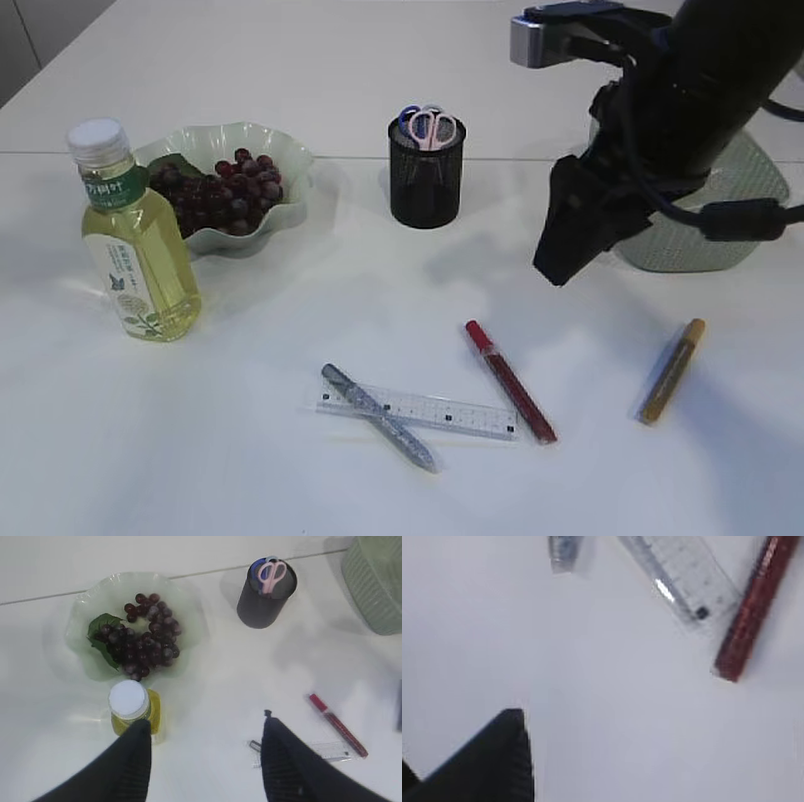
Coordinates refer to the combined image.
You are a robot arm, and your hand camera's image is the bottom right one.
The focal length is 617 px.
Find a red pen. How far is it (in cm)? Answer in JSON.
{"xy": [773, 563], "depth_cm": 28.1}
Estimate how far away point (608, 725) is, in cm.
31.5
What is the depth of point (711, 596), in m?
0.30
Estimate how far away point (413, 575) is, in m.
0.33
